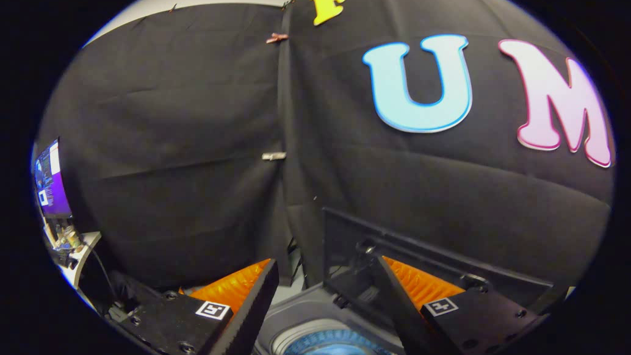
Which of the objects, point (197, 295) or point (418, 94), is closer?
point (197, 295)

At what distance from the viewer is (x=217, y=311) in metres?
0.06

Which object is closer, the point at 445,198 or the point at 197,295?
the point at 197,295

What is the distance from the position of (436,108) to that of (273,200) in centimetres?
88.8

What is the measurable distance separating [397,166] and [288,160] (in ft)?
1.81

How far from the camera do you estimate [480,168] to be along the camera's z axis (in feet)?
1.16

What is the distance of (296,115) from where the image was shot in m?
0.89

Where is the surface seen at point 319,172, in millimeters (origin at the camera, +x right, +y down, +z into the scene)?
(17, -23, 872)

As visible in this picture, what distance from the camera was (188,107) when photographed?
0.68 meters

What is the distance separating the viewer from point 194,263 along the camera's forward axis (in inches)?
33.66

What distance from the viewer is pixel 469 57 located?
27.8 cm

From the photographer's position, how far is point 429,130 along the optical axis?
444mm

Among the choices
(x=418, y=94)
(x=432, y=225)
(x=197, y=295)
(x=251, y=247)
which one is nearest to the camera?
(x=197, y=295)

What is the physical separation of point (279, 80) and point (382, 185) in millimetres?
748

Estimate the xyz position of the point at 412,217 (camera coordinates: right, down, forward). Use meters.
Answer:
(0.295, 0.140, 0.547)

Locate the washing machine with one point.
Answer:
[298, 313]

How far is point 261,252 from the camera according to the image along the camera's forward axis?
1090 millimetres

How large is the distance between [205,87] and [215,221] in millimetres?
722
